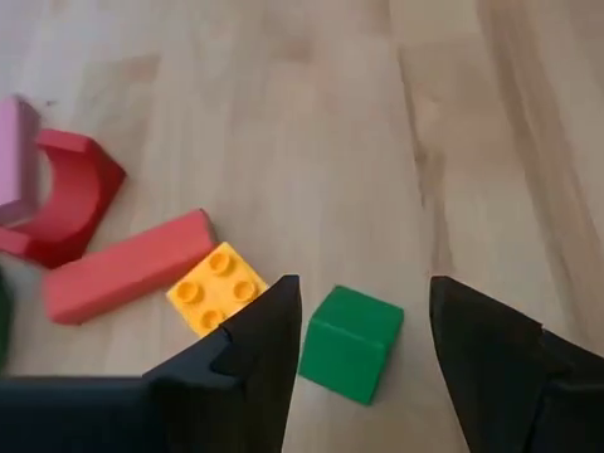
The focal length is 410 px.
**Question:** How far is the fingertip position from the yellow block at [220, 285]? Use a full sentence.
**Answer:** The gap between the jaw tips and the yellow block at [220, 285] is about 74 millimeters.

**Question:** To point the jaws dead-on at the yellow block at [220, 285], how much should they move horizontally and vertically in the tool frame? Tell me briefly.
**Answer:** You'd move 52 millimeters to the left and 20 millimeters down.

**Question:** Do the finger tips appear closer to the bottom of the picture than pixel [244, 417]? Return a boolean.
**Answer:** False.

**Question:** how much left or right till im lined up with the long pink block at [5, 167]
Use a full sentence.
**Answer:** The left-right offset of the long pink block at [5, 167] with respect to the end effector is 174 millimeters to the left.

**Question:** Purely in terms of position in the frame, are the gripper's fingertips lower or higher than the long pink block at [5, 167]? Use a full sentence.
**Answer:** The gripper's fingertips are lower in the frame.

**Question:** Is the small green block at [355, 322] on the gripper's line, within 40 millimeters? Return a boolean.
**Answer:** true

